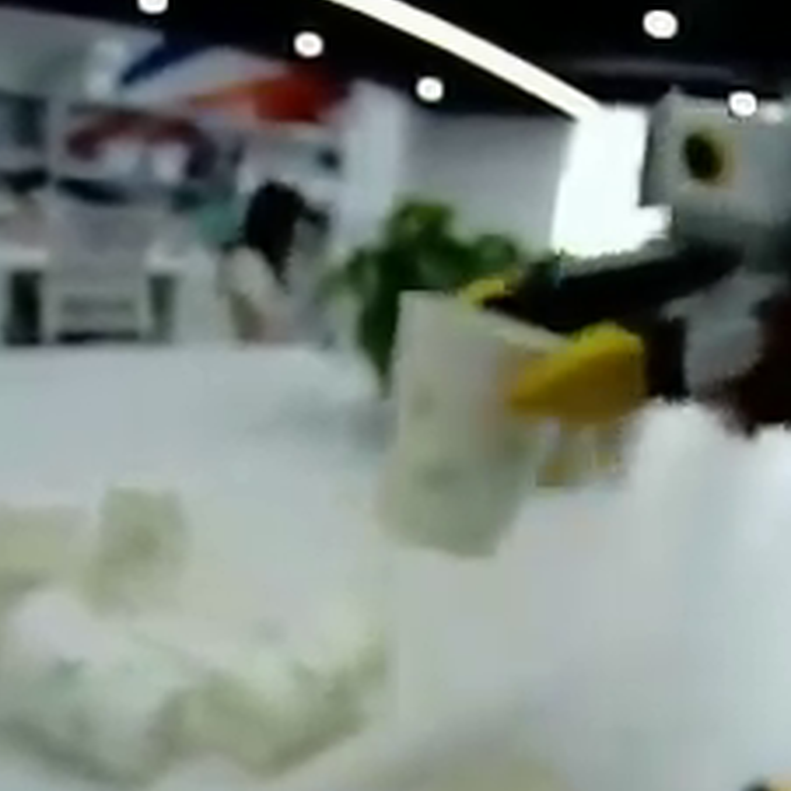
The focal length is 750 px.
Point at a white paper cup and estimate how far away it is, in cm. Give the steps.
Position in the image: (470, 456)
Edge pixels: (398, 419), (551, 435)
Size in pixels = sqrt((551 - 398)^2 + (435 - 419)^2) = 154 px
Physical size ≈ 5.4 cm
Distance = focal length * physical size / size in pixels = 750 * 5.4 / 154 = 26.3 cm
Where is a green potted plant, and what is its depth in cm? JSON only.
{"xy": [414, 250], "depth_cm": 82.1}
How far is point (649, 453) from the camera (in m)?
1.12
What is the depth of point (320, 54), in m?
5.71
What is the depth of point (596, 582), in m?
0.61
